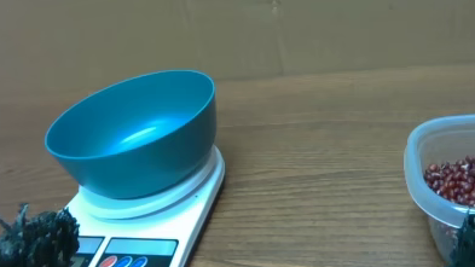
### Closer to the jaws, the white scale @ <139, 232> or is it the bowl @ <135, 152>?
It would be the bowl.

